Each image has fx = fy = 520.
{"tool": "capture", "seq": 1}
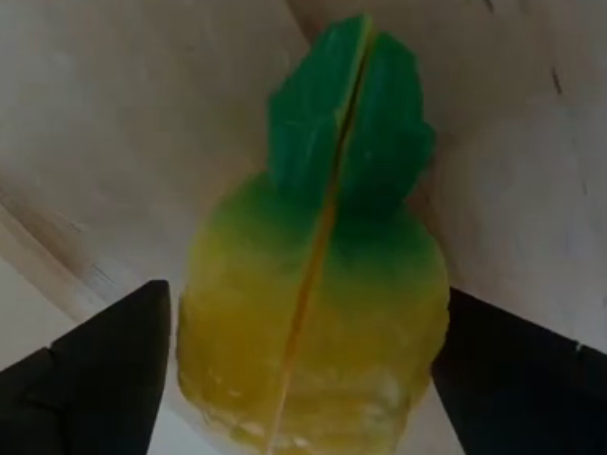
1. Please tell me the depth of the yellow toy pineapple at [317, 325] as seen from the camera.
Its depth is about 79 mm.
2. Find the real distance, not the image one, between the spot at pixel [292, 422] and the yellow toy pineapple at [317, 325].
I'd say 18 mm.
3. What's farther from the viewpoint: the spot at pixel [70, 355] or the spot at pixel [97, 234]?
The farther one is the spot at pixel [97, 234].
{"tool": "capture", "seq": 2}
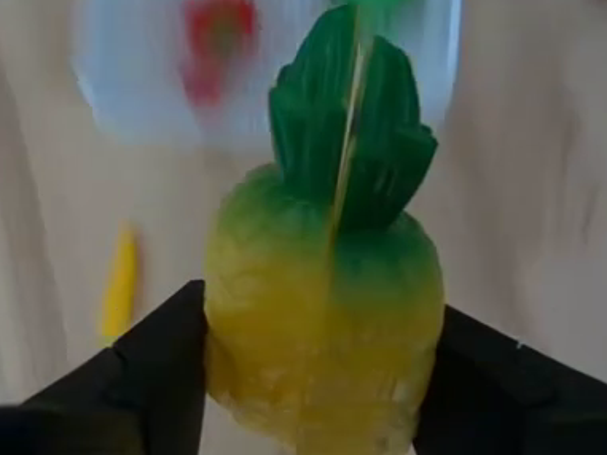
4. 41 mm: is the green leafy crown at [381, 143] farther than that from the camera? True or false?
True
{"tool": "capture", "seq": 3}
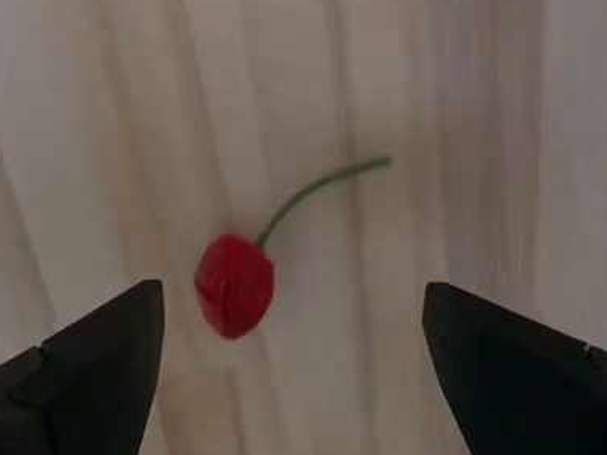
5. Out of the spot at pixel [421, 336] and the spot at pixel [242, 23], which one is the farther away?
The spot at pixel [421, 336] is deeper.
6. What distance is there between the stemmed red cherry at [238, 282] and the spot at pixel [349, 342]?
About 43 mm.
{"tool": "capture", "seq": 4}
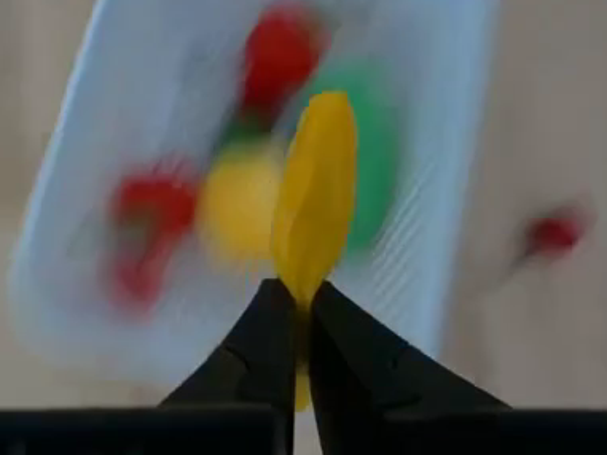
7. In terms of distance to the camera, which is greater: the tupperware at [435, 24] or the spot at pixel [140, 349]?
The tupperware at [435, 24].
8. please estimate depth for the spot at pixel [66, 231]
The spot at pixel [66, 231] sits about 255 mm away.
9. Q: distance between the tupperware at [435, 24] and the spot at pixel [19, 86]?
Around 237 mm.
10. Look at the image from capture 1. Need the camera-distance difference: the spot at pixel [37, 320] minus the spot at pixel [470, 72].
49 mm behind.
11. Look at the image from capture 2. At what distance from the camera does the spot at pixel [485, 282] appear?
I'd estimate 261 mm.
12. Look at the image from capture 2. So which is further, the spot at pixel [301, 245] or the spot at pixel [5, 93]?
It's the spot at pixel [5, 93].
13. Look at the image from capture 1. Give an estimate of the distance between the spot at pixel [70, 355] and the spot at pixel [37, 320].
roughly 87 mm
